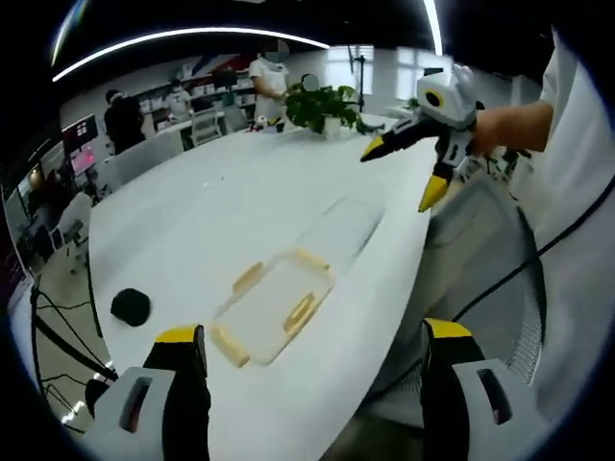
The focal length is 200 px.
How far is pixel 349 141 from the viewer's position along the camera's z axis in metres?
0.89

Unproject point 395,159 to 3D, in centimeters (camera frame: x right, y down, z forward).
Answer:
(32.6, -28.3, 72.3)

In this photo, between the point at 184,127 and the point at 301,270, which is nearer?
the point at 301,270

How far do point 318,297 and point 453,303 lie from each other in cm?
19.3

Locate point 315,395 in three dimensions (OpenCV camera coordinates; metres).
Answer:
(0.003, 0.186, 0.176)

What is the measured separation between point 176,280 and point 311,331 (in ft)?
0.81

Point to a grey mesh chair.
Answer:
(490, 258)

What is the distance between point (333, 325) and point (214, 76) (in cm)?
444.8

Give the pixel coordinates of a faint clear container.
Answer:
(340, 229)

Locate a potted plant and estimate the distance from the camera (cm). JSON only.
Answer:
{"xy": [323, 104], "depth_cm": 77.2}

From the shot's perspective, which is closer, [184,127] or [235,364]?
[235,364]

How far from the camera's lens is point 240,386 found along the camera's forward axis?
179mm

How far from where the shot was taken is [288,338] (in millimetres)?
232

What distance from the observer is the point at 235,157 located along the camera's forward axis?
735 mm

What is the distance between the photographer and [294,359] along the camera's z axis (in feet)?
0.69

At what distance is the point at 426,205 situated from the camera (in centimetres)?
21.3

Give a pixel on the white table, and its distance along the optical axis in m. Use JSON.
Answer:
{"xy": [192, 206], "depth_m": 0.474}

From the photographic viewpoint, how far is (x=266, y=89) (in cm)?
135.1

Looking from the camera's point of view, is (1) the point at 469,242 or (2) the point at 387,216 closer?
(1) the point at 469,242

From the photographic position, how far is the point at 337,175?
592 millimetres

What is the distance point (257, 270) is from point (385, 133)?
0.928ft
